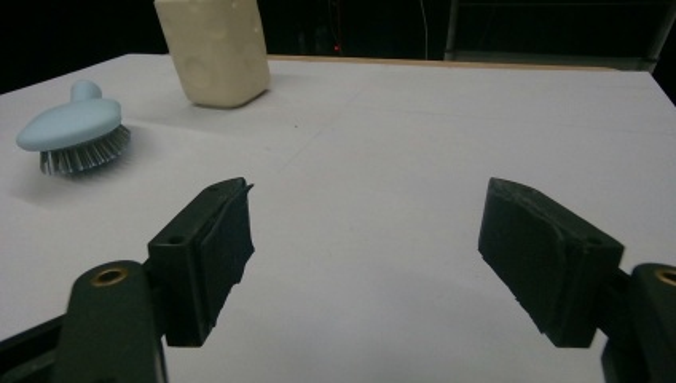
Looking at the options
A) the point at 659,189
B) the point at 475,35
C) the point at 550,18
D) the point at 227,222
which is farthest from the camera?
the point at 475,35

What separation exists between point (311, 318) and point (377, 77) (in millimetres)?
337

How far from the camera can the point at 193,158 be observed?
11.34 inches

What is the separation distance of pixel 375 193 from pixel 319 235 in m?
0.051

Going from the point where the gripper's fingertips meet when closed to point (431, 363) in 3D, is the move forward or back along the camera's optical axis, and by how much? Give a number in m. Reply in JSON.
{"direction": "forward", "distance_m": 0.023}

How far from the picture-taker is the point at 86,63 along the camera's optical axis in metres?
1.112

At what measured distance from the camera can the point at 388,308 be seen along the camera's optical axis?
15.7cm

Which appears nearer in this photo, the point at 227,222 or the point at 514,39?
the point at 227,222

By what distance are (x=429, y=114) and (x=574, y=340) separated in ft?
0.898

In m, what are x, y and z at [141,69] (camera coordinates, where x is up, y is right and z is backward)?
(0.196, -0.317, -0.555)

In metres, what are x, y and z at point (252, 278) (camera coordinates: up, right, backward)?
(-0.045, -0.044, -0.178)

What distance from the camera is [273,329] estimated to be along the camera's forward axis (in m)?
0.153

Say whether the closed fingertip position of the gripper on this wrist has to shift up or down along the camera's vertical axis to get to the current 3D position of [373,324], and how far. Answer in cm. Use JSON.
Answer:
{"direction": "down", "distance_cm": 5.2}

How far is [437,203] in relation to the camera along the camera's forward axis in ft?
0.703

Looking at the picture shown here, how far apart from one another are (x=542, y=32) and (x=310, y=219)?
1.661 metres

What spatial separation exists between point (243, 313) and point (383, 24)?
1.825m

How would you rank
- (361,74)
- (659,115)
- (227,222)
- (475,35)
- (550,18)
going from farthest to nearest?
(475,35) → (550,18) → (361,74) → (659,115) → (227,222)

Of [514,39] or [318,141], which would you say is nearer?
[318,141]

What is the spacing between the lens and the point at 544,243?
0.242 ft

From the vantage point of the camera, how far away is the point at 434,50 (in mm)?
1631

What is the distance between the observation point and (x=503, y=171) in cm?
23.7

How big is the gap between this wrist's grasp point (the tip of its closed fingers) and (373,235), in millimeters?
87

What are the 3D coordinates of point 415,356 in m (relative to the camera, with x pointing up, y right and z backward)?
(-0.066, 0.031, -0.138)

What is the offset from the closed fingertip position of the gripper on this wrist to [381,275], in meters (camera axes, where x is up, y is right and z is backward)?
(-0.035, 0.013, -0.060)

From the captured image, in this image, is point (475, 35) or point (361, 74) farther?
point (475, 35)

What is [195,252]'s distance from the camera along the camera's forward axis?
6.9 centimetres

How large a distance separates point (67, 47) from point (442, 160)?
50.29 inches
